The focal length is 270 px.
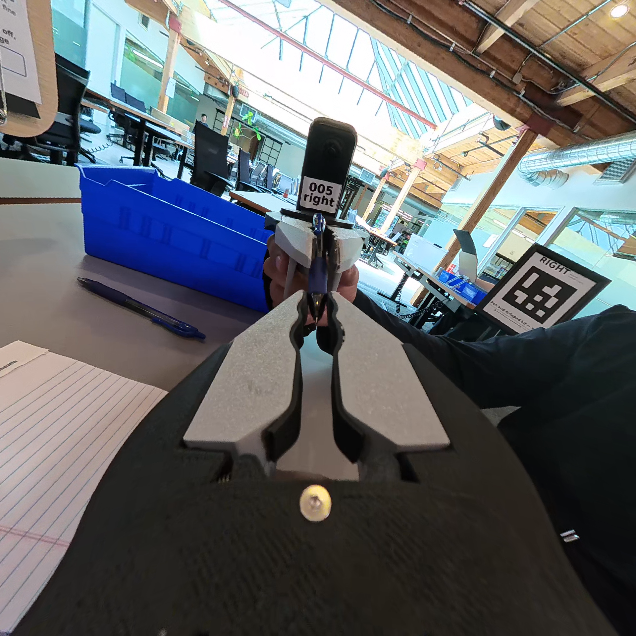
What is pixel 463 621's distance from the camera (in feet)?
0.124

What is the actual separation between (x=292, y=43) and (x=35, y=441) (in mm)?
6586

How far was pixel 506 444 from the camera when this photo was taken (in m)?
0.064

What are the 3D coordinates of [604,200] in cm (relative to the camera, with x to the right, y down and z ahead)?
(368.3, -151.4, 343.2)

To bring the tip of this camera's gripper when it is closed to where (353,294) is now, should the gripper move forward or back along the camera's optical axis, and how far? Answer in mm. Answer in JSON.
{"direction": "forward", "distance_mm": 127}

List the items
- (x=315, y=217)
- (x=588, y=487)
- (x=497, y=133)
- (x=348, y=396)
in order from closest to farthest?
(x=348, y=396), (x=315, y=217), (x=588, y=487), (x=497, y=133)

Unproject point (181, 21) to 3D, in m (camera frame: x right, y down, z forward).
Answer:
(-2.516, -5.470, 4.926)

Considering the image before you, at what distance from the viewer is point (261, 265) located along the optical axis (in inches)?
14.16

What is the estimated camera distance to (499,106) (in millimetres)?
3529

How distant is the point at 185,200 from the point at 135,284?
0.236 metres

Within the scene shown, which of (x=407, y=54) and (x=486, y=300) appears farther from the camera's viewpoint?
(x=407, y=54)

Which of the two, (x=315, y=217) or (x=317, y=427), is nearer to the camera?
(x=315, y=217)

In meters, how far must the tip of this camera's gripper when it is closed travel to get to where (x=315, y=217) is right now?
0.060

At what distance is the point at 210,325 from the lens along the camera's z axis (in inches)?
12.60

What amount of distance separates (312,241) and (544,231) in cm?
537.2

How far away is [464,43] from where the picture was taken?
128.35 inches

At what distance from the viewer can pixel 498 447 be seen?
0.208 feet

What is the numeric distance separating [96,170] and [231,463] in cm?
40.4

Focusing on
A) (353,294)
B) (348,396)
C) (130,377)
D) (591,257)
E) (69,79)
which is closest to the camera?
(348,396)

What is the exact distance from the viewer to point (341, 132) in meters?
0.235

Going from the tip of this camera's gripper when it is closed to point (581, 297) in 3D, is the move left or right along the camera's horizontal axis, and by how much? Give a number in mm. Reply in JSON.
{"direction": "right", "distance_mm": 872}

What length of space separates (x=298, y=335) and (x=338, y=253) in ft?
0.231

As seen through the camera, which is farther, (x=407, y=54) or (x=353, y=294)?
(x=407, y=54)

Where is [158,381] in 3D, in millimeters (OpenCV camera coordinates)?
(-132, 52, 221)

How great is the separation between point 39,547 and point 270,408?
5.70 inches

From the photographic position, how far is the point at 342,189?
269mm

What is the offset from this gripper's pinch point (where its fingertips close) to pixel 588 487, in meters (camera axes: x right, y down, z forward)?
(0.304, 0.205, 0.147)
